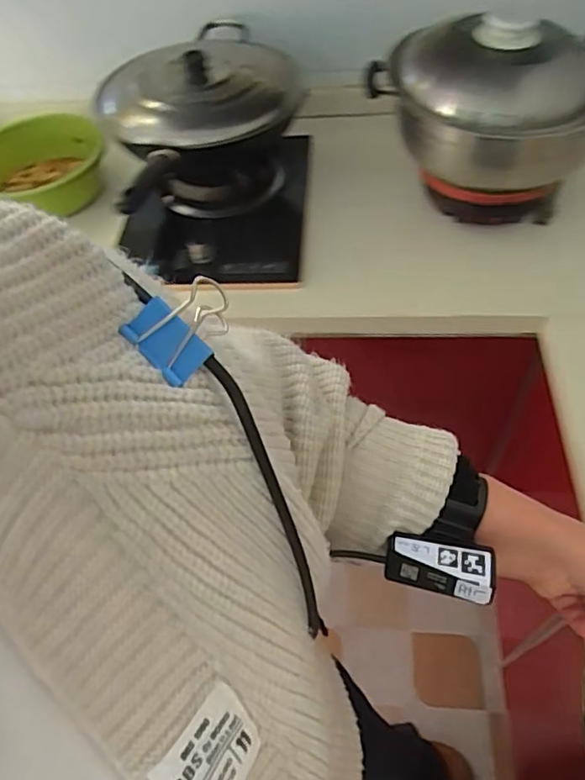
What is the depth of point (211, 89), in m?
0.859
